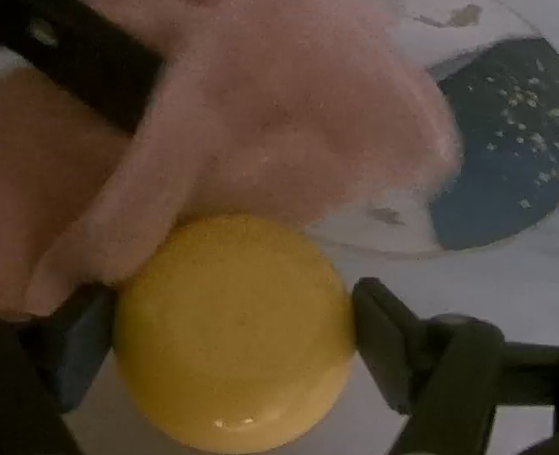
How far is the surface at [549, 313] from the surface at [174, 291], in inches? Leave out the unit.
8.1

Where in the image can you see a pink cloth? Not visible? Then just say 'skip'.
[252, 92]

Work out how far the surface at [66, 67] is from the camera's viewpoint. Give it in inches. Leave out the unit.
4.9

